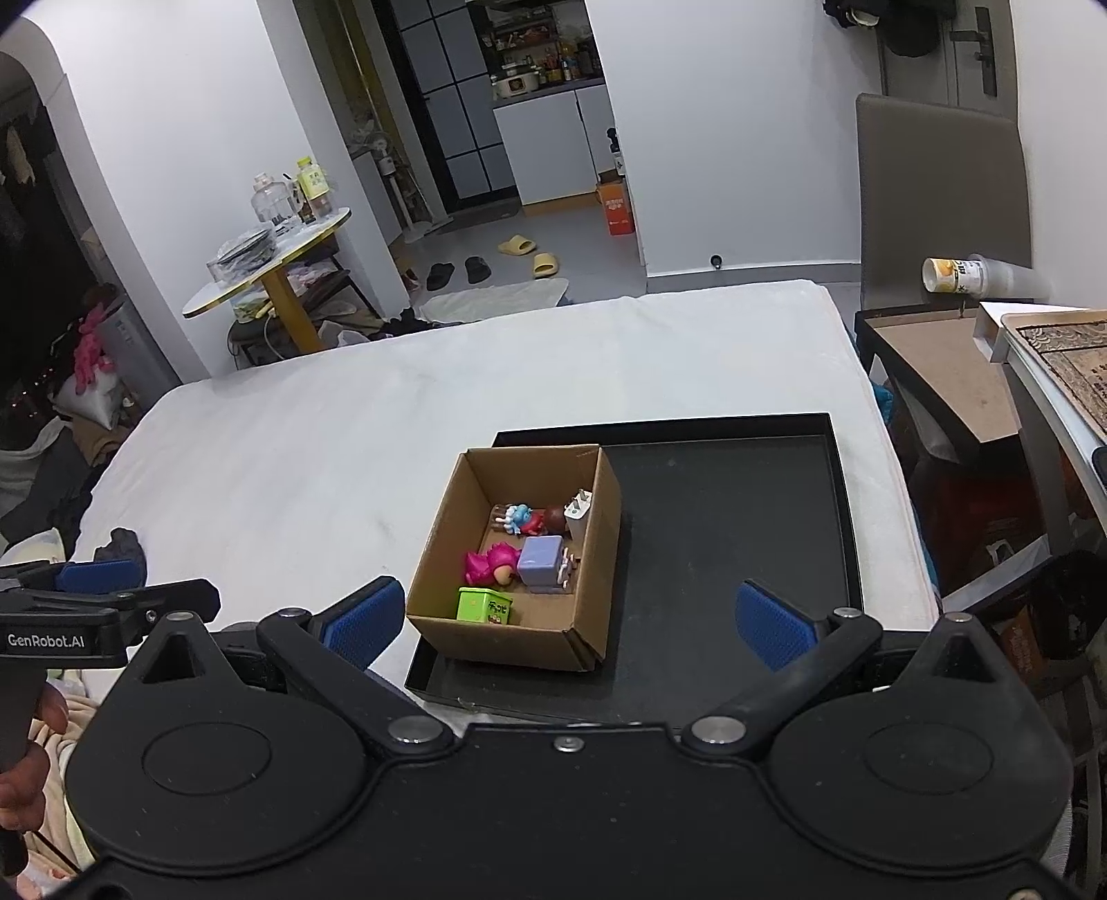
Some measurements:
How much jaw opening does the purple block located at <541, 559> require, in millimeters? 41 mm, roughly.
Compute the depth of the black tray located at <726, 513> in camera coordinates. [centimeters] The depth is 50.3 cm.
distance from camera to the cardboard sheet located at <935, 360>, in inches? Its depth is about 23.7 in.
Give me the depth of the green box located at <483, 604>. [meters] Its depth is about 0.437 m.
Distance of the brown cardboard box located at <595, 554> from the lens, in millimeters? I'd say 426 mm.
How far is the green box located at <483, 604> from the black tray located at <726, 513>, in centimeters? Around 25.2 cm.
